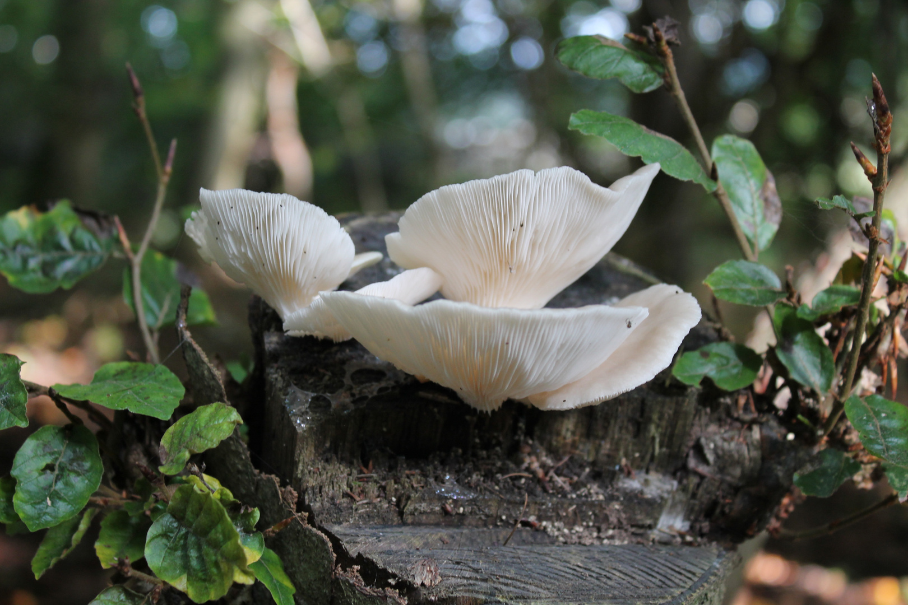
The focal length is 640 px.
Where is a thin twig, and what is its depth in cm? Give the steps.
Pixel: (874, 240)
Endpoints: (828, 433), (874, 74)
Size in pixels = √((874 - 828)² + (433 - 74)²) = 362 px
Actual size ≈ 9.4 cm
Depth = focal length × actual size / size in pixels = 640 × 9.4 / 362 = 16.6 cm
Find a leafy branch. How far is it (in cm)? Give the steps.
Pixel: (695, 133)
Endpoints: (652, 24), (750, 260)
Size in pixels = √((750 - 652)² + (260 - 24)²) = 256 px
Actual size ≈ 8.3 cm
Depth = focal length × actual size / size in pixels = 640 × 8.3 / 256 = 20.8 cm
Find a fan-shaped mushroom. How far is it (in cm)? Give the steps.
Pixel: (487, 341)
Endpoints: (334, 316), (617, 349)
Size in pixels = √((617 - 334)² + (349 - 316)²) = 285 px
Actual size ≈ 7.4 cm
Depth = focal length × actual size / size in pixels = 640 × 7.4 / 285 = 16.6 cm
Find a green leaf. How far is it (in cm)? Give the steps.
Pixel: (643, 145)
Endpoints: (572, 114), (714, 181)
Size in pixels = √((714 - 572)² + (181 - 114)²) = 157 px
Actual size ≈ 4.8 cm
Depth = focal length × actual size / size in pixels = 640 × 4.8 / 157 = 19.6 cm
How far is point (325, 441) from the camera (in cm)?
19.1
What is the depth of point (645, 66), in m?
0.21
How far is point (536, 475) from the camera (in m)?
0.21
